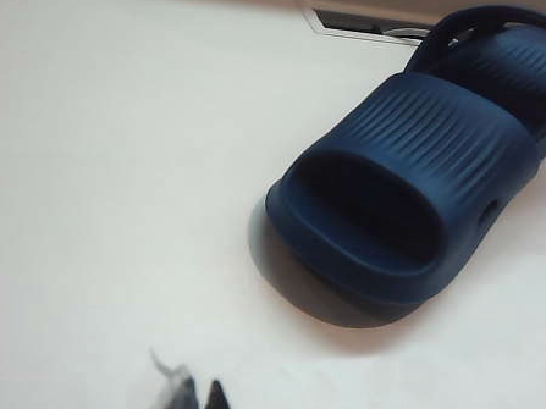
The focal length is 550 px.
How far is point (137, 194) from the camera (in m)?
0.319
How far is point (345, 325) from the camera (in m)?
0.276
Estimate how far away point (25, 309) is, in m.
0.244
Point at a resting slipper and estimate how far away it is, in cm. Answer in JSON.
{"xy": [387, 204], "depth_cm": 29.9}
